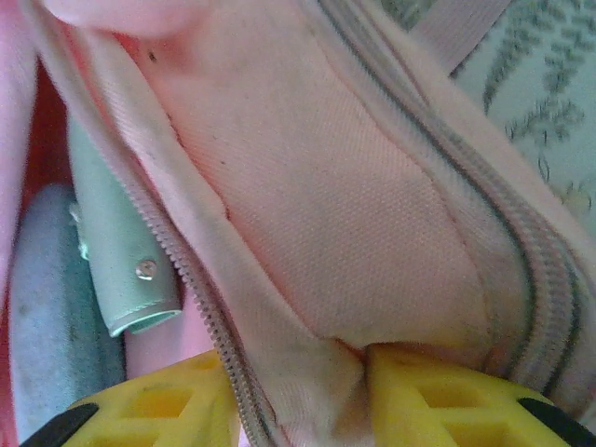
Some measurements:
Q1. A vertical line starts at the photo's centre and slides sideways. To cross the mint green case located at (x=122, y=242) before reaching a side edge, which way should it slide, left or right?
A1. left

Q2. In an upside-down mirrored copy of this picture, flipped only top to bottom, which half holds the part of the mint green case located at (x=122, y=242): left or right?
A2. left

